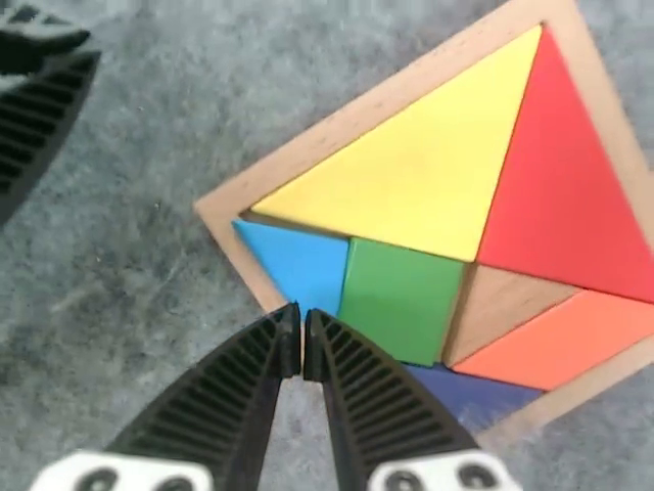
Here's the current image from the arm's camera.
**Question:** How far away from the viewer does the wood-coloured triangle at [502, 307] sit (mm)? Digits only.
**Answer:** 145

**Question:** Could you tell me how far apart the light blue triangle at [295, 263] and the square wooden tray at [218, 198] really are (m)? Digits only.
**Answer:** 0.029

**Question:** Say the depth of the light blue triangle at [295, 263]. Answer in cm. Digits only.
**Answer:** 13.7

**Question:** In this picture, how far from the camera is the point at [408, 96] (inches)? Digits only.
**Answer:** 5.2

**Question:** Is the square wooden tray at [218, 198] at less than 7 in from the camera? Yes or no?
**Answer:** yes

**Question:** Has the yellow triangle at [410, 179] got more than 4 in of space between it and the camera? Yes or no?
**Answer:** yes

